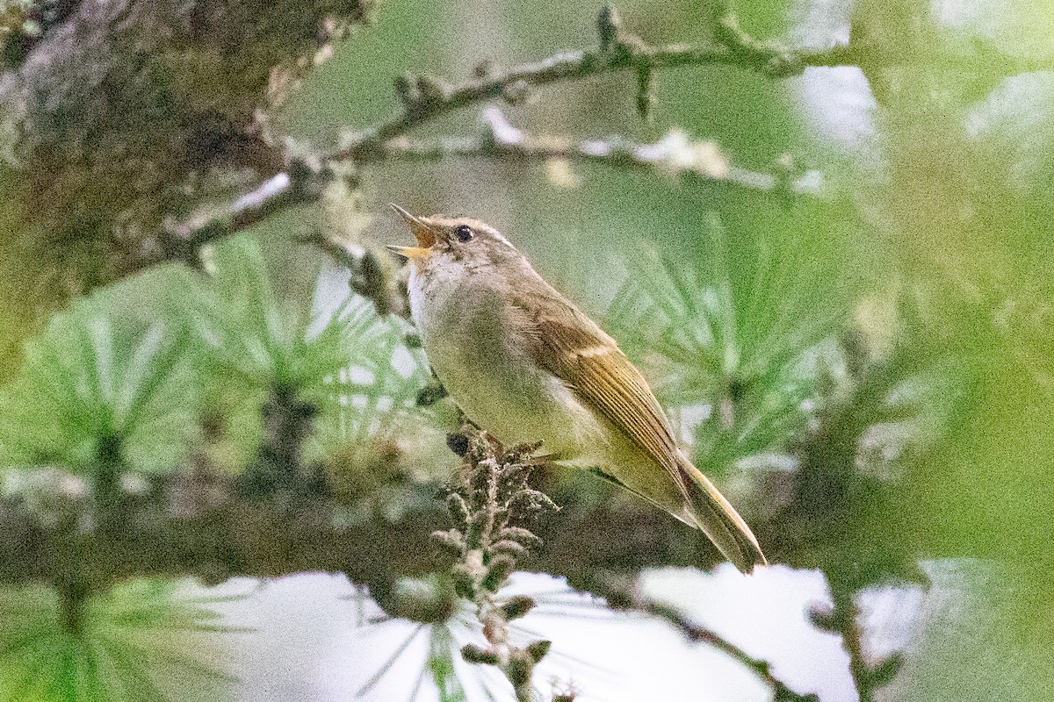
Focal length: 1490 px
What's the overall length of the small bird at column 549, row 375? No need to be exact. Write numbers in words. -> nine centimetres
